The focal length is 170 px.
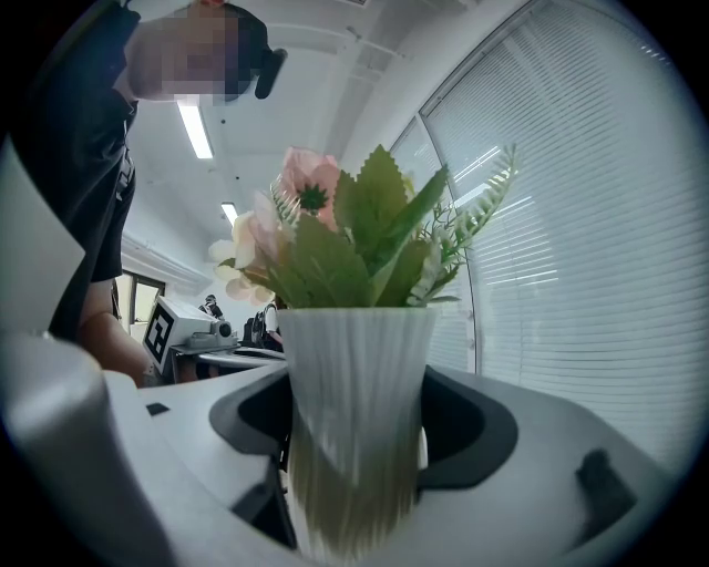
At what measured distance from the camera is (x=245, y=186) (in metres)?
2.654

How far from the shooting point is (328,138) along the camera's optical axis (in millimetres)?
2002

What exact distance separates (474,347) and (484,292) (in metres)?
0.207

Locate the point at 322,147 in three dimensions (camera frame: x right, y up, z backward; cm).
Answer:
(-50.8, 206.2, -214.2)

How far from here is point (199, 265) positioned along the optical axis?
3.407 metres

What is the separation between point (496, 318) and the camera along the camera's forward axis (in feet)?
1.523

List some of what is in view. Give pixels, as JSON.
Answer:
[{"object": "white ribbed vase", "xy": [357, 366]}]

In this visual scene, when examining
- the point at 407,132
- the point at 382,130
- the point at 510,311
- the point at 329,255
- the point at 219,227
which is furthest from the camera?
the point at 219,227

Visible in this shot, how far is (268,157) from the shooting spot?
2.176 meters

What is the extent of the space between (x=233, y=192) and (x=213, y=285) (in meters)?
2.632

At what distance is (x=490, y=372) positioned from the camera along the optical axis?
0.458m

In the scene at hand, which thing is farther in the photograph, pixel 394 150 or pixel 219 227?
pixel 219 227

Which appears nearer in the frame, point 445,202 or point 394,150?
point 445,202

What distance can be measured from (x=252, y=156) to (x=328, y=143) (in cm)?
126.9

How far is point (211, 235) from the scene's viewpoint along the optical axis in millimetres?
3619

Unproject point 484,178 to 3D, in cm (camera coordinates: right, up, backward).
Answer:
(49.0, 39.4, -48.5)

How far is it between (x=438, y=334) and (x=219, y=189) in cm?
382.9

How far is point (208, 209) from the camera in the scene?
8.994ft
